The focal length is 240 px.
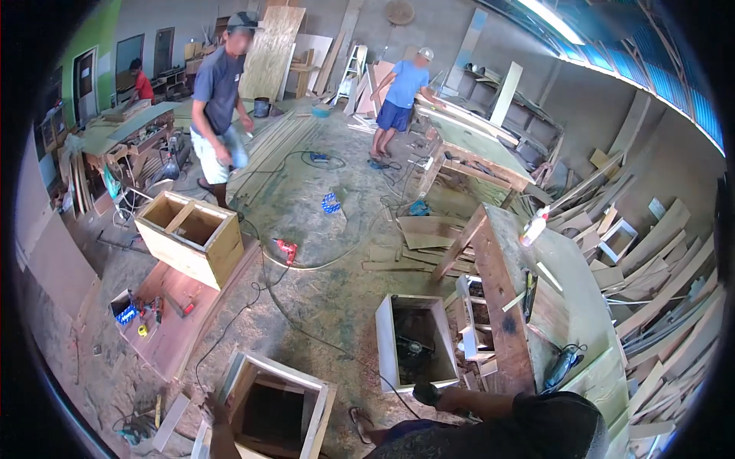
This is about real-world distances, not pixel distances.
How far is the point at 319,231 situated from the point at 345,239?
0.228 meters

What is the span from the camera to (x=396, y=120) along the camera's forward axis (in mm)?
2769

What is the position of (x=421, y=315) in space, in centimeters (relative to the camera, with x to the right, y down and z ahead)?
(32.0, 58.2, 155.4)

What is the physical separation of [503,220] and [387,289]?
957 millimetres

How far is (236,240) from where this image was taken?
1.288 metres

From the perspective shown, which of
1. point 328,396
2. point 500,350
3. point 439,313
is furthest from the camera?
point 439,313

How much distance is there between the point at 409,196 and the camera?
2.598 metres

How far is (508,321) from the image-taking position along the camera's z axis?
93.3 cm

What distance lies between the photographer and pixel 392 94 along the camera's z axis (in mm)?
2559

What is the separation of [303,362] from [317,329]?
0.256 metres

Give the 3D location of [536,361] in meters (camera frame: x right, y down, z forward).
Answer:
(0.653, 0.525, 0.675)

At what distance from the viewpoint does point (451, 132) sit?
2154 mm

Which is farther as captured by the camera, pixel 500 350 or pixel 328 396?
pixel 500 350

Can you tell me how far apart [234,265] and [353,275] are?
33.58 inches

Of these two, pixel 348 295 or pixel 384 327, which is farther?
pixel 348 295

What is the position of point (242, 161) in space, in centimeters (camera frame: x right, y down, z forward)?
(-99.8, -53.0, 149.2)

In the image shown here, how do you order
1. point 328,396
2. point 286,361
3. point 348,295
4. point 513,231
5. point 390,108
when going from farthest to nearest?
point 390,108 > point 348,295 > point 513,231 > point 286,361 > point 328,396

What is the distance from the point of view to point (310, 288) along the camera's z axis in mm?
1555

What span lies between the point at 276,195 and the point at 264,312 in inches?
45.73

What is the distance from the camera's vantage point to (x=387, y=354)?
1.183m

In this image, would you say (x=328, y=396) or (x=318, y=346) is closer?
(x=328, y=396)

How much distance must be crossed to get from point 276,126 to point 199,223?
8.622 feet

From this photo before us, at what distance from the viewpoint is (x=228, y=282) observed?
1288mm
